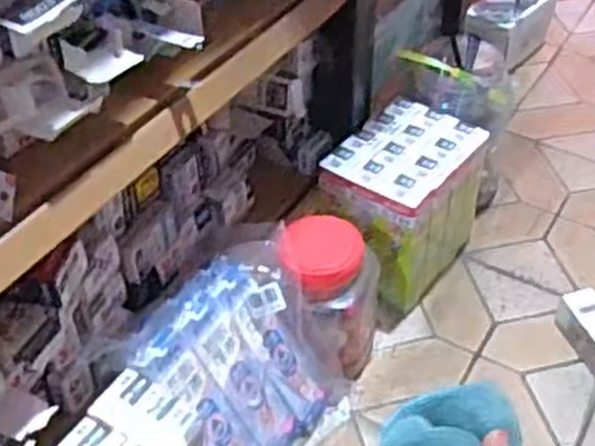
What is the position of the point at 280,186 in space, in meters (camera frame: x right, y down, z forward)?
(-0.020, -0.046, 1.055)

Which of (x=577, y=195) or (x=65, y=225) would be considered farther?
(x=577, y=195)

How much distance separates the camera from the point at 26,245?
0.635 meters

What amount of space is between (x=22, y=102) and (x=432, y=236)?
53.7 cm

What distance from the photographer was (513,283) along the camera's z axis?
106.3 centimetres

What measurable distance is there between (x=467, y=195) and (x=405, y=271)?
0.423 ft

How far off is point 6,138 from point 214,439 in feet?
1.176

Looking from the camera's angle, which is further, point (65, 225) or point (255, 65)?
point (255, 65)

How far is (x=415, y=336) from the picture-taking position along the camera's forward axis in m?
1.021

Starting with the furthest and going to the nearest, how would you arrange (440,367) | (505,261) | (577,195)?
(577,195) > (505,261) > (440,367)

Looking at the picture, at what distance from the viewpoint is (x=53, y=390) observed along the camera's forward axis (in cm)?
78.4

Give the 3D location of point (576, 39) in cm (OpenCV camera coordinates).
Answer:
(50.0, -32.9, 148.3)

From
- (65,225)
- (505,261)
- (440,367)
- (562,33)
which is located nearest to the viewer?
(65,225)

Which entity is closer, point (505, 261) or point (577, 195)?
point (505, 261)

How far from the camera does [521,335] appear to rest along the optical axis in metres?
1.013

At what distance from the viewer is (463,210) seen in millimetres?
1054

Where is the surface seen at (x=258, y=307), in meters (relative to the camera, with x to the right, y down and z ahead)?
(-0.039, 0.087, 0.876)

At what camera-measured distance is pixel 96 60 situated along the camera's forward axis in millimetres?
658

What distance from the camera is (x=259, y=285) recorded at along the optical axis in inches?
34.84

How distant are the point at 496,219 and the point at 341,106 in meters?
0.316

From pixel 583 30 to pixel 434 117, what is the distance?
1.999 ft

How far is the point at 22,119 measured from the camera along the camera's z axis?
639 mm

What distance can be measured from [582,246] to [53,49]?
0.766m
